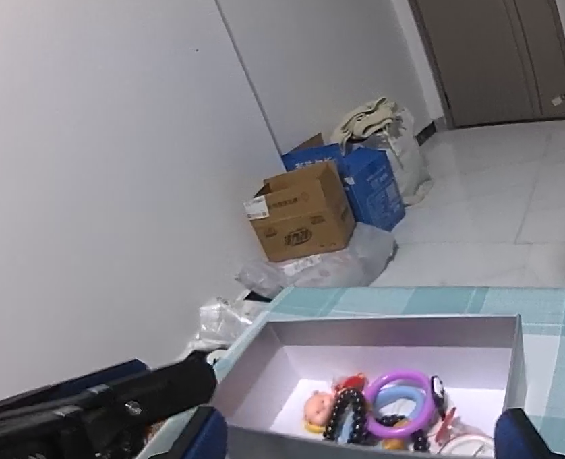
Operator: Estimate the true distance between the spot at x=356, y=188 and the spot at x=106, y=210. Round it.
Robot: 77 cm
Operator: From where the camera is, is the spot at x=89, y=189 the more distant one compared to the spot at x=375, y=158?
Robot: no
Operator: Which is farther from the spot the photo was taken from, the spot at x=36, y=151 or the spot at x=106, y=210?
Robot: the spot at x=106, y=210
